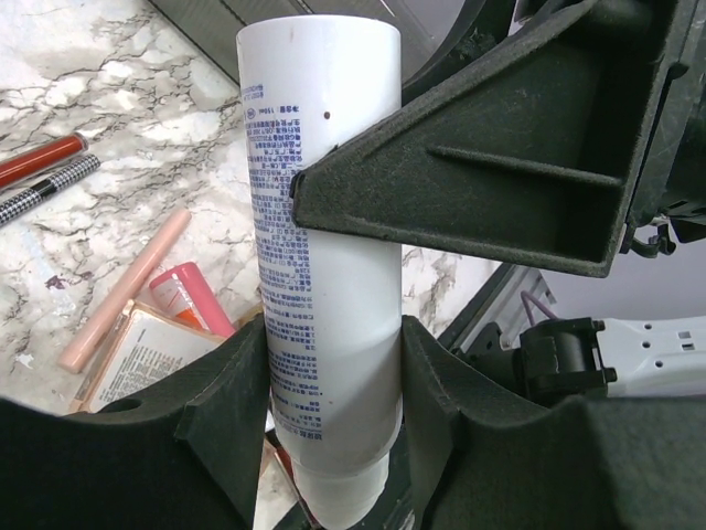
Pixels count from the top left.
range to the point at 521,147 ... 4 in.
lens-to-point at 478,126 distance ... 4 in.
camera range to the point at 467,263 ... 23 in.
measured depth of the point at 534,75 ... 4 in.
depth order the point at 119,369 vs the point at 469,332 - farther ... The point at 469,332.
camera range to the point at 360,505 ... 6 in.
